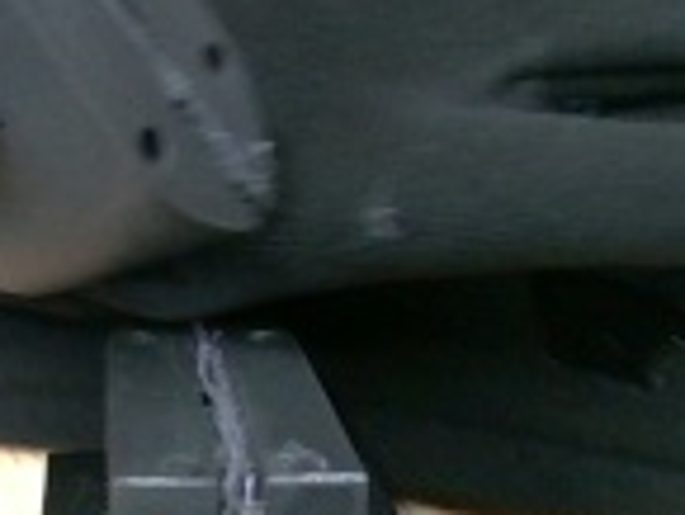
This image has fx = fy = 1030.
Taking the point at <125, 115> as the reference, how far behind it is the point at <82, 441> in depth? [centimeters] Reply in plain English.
Just about 3.4 centimetres.
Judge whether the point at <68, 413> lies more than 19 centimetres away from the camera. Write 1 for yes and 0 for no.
0
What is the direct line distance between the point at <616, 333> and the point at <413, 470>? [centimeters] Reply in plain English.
That's roughly 2.6 centimetres.
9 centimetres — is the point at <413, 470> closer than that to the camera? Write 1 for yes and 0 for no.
0
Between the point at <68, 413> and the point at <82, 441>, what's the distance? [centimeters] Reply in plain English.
That's roughly 0.3 centimetres.
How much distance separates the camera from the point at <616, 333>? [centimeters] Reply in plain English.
Somewhere near 11.9 centimetres.
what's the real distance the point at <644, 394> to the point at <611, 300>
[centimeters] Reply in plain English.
I get 1.1 centimetres.
